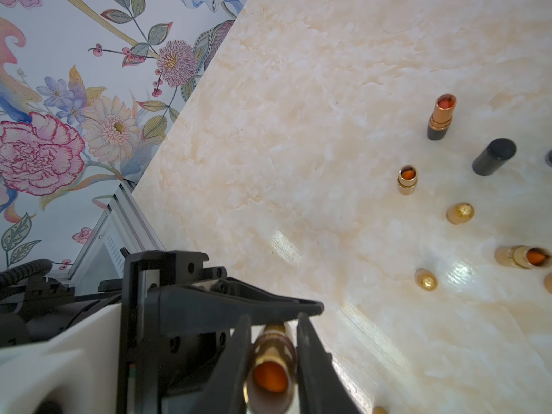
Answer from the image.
(1) Depth reading at pixel <273, 269> (millimetres)? Leave out the unit.
Solution: 338
(2) Depth reading at the glossy gold metal lipstick tube at <268, 346> (millimetres)? Leave out the unit.
Solution: 86
(3) Depth reading at pixel <371, 289> (millimetres)? Leave out the unit.
Solution: 277
(4) Depth reading at pixel <196, 149> (millimetres)? Leave out the unit.
Solution: 454
(5) Depth reading at pixel <305, 56> (millimetres)? Leave out the unit.
Solution: 378
(6) Depth reading at pixel <212, 37> (millimetres)? Leave out the unit.
Solution: 509
(7) Compute the depth of pixel <242, 378> in camera coordinates. I need it in millimetres. Leave out the unit.
Solution: 70
(8) In this picture, how far from the camera is pixel <207, 387> (millimetres)? Leave out the unit.
Solution: 64
